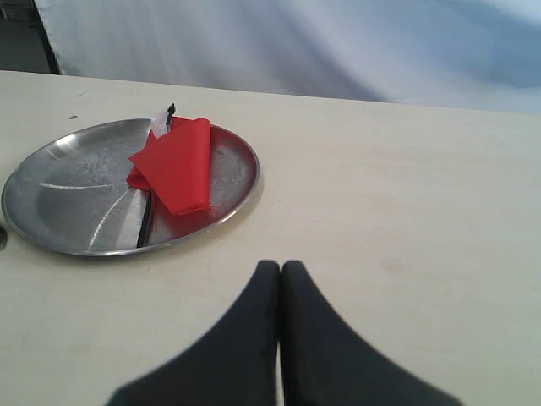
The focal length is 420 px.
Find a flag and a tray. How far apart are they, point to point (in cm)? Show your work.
Flag: at (177, 161), depth ≈ 42.3 cm
Tray: at (68, 194), depth ≈ 41.6 cm
Offset across the image ≈ 11.1 cm
Depth offset = 42.3 − 41.6 = 0.7 cm
Total distance = √(offset across the image² + depth offset²) = √(11.1² + 0.7²) = 11.1 cm
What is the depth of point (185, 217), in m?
0.387
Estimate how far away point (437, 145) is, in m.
0.526
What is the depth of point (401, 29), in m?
0.738
